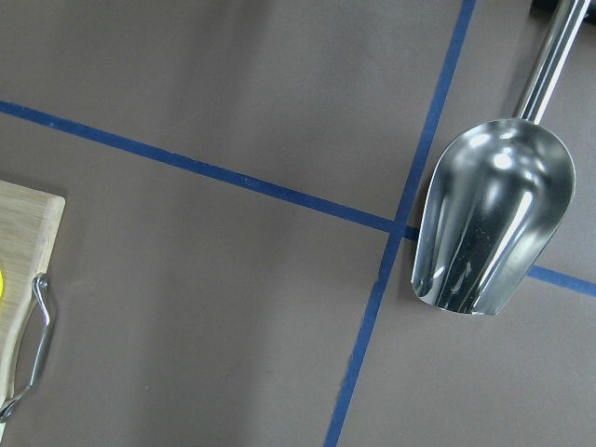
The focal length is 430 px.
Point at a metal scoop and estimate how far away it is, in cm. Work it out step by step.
Location: (499, 196)
Opposite edges: (441, 307), (564, 62)
Span in the image = sqrt((564 - 441)**2 + (307 - 62)**2) = 274 px
Real span ~ 19.9 cm
Depth = focal length * real span / span in the image = 430 * 19.9 / 274 = 31.2 cm
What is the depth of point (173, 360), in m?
0.34
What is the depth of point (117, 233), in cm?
34.4
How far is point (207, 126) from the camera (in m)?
0.34
